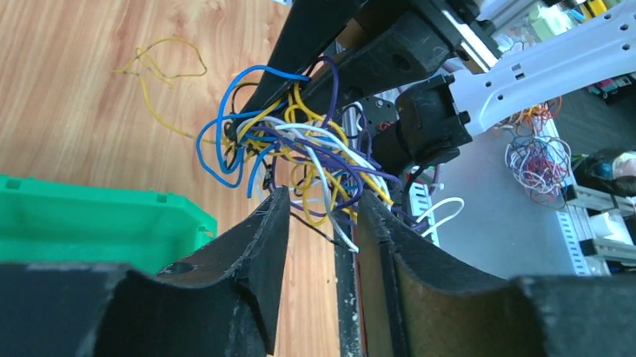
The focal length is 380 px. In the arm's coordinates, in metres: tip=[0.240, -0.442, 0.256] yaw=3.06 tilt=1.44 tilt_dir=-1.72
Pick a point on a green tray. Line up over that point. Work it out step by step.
Green tray: at (23, 220)
Spot straight below the gripper: (195, 291)
Gap right in the picture ≈ -0.136 m
Gap up in the picture ≈ 0.031 m
Picture right, in the arm's axes = (cos(yaw), sin(yaw)) = (cos(3.06), sin(3.06)) = (-0.997, 0.082)
Picture up, in the arm's axes = (-sin(yaw), cos(yaw)) = (-0.082, -0.997)
Move = gap right × picture right + gap up × picture up = -0.136 × (-0.997, 0.082) + 0.031 × (-0.082, -0.997) = (0.133, -0.042) m
New position = tip + move = (0.240, -0.442) + (0.133, -0.042) = (0.373, -0.484) m
Length of the move = √(0.133² + (-0.042)²) = 0.139 m
Lined up before moving (within 0.02 m)? 0.139 ≥ 0.02, so no
